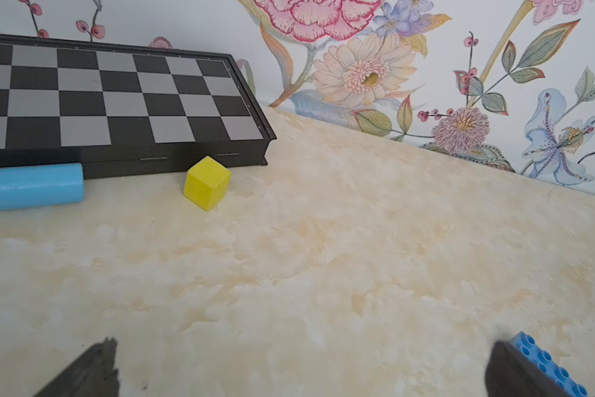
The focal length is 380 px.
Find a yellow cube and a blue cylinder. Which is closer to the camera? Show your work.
Yellow cube: at (208, 182), depth ≈ 33.4 cm
Blue cylinder: at (36, 186), depth ≈ 28.1 cm
Comparison: 28.1 < 33.4
Answer: blue cylinder
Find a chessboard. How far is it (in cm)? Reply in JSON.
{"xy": [59, 96], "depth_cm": 33.6}
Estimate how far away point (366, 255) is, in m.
0.38
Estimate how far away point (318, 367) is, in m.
0.28
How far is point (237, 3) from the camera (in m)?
0.45
